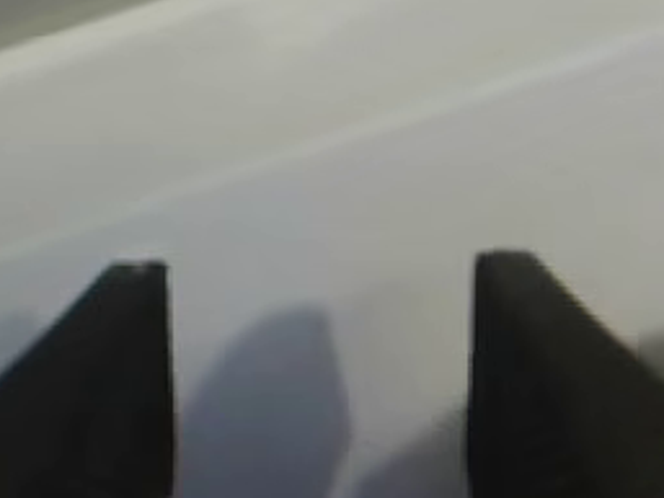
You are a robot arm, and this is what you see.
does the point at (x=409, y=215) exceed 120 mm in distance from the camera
Yep.

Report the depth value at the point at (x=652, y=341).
162 mm.

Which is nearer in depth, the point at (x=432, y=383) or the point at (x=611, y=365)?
The point at (x=611, y=365).

